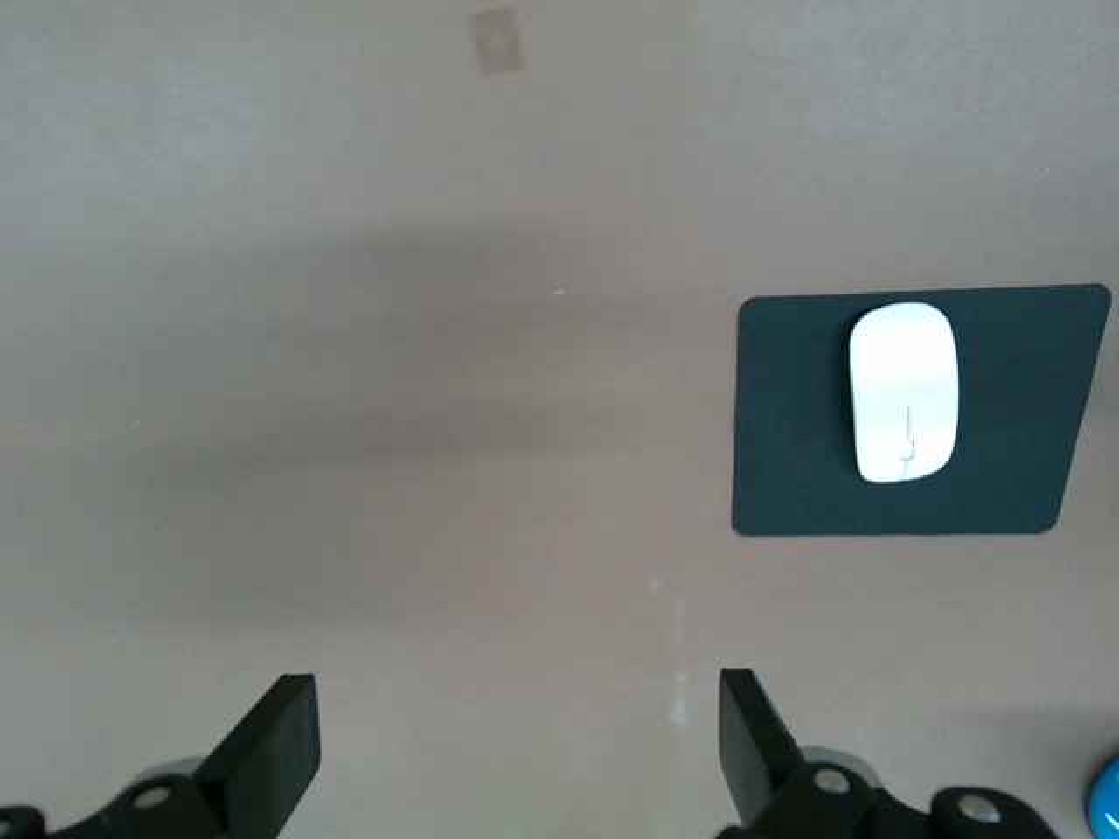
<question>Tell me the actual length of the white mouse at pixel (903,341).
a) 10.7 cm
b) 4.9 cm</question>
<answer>a</answer>
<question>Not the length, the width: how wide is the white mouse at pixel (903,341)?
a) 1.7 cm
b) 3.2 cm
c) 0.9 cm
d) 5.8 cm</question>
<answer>d</answer>
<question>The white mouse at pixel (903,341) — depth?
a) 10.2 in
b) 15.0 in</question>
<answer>b</answer>
